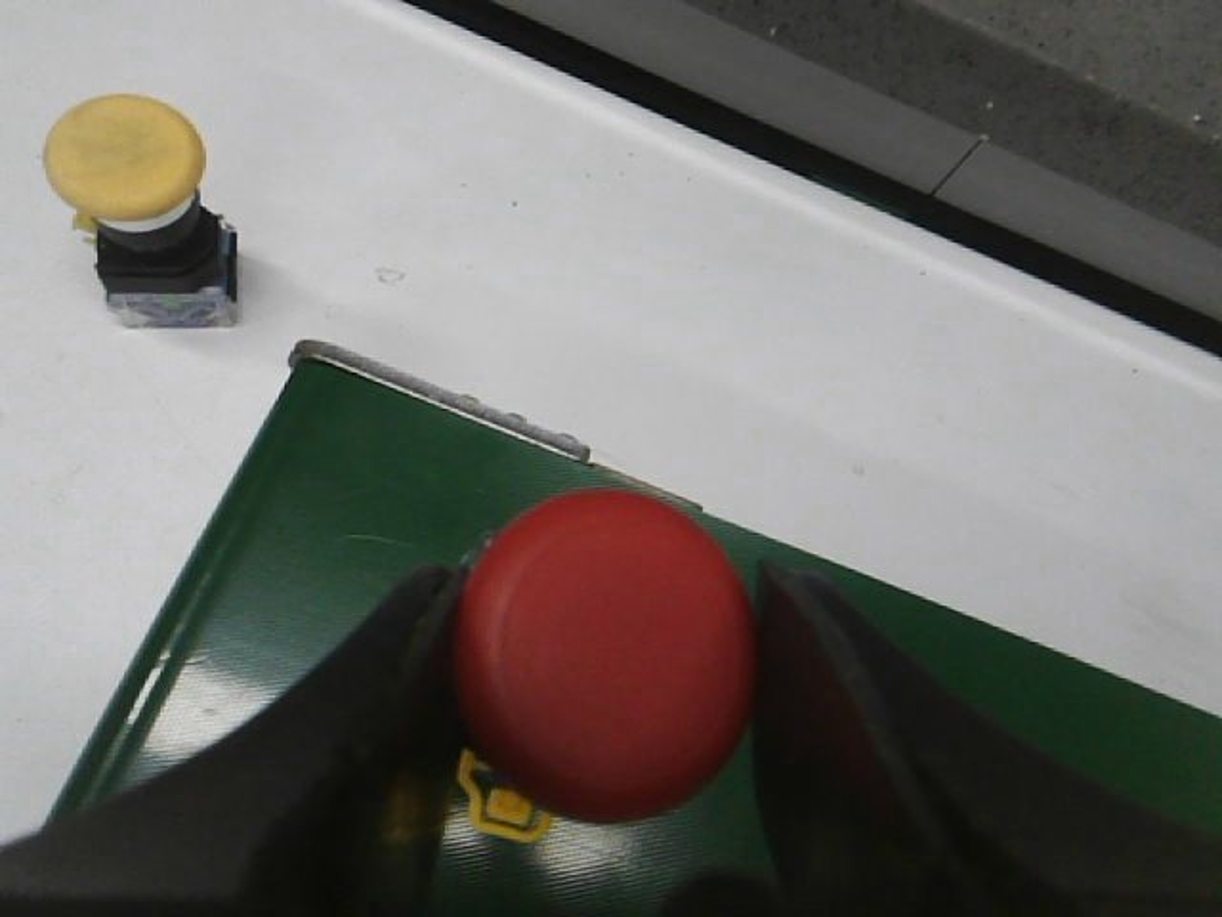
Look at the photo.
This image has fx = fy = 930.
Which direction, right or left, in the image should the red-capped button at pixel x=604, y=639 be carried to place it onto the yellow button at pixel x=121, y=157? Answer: left
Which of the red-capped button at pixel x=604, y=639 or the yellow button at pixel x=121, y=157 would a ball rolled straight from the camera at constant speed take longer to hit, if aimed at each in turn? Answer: the yellow button
